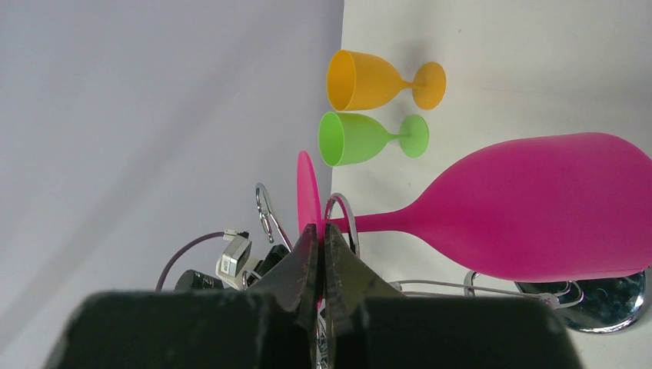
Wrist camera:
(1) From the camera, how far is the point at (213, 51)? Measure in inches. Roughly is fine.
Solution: I'd say 26 inches.
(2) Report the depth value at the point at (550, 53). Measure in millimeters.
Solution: Roughly 371 millimeters from the viewpoint.
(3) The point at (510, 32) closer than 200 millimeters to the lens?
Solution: No.
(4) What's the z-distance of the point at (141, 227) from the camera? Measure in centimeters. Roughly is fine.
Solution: 73 centimeters or so.
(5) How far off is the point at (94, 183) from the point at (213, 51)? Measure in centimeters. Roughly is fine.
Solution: I'd say 36 centimeters.
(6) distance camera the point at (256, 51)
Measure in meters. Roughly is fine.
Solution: That's 0.71 meters.
